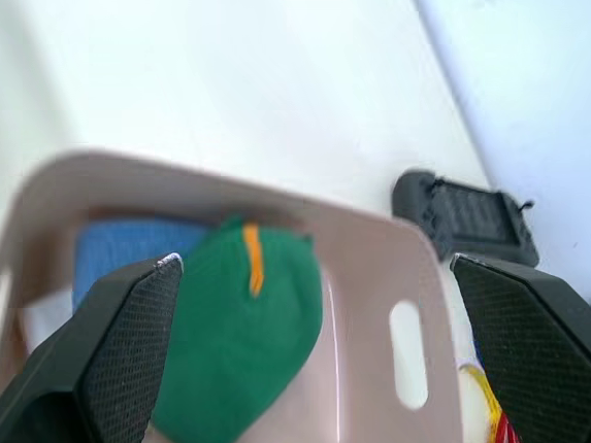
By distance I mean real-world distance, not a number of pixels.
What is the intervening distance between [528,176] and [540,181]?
17 mm

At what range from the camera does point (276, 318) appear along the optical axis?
8.26 inches

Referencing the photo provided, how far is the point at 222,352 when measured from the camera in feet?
0.644

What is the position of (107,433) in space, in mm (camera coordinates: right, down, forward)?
(-29, 33, 62)

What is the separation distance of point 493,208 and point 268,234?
1.175 ft

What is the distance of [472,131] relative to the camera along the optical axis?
597mm

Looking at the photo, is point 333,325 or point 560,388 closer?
point 560,388

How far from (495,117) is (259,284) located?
505mm

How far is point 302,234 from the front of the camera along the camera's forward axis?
264 mm

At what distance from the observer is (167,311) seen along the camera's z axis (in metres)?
0.094

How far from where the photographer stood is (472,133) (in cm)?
59.7

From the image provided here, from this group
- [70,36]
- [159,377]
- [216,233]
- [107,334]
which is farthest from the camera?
[70,36]

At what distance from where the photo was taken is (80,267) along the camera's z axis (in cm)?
16.6

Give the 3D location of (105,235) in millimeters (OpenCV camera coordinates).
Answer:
(-83, 6, 175)

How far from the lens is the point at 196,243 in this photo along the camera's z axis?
0.678 feet

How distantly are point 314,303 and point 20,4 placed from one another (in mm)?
266

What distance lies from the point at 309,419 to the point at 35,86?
0.288m

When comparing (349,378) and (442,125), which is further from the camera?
(442,125)

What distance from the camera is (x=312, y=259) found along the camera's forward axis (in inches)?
9.05

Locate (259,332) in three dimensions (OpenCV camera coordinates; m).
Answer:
(-0.018, 0.056, 0.205)

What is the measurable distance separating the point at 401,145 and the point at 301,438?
1.078ft

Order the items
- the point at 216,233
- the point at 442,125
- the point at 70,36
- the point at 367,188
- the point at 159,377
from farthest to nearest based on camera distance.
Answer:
1. the point at 442,125
2. the point at 367,188
3. the point at 70,36
4. the point at 216,233
5. the point at 159,377
